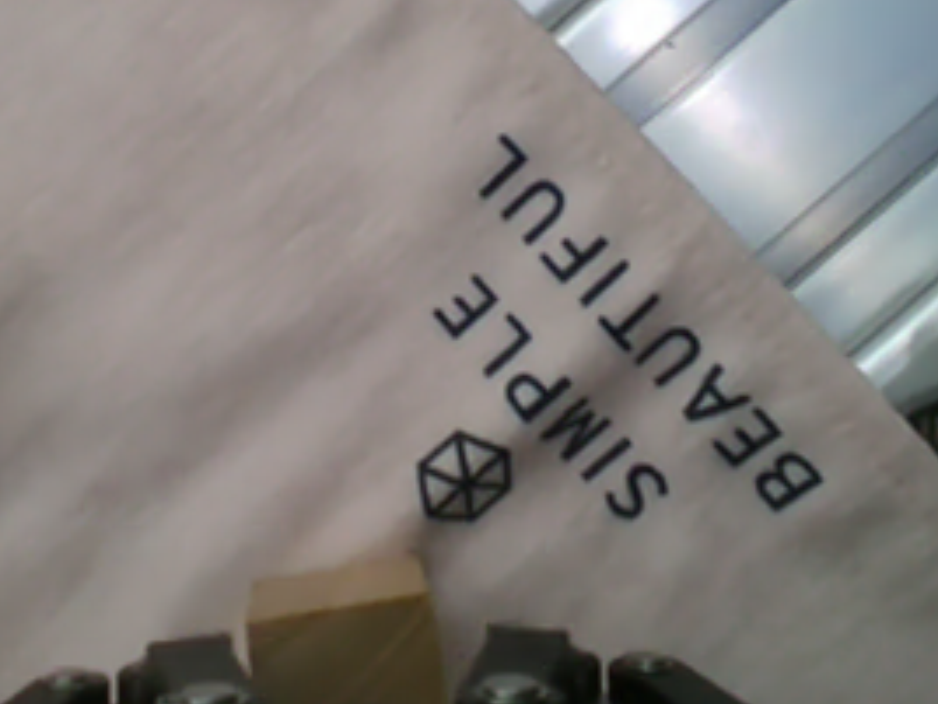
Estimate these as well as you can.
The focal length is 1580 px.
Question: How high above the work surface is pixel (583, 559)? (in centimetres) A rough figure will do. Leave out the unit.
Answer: 0

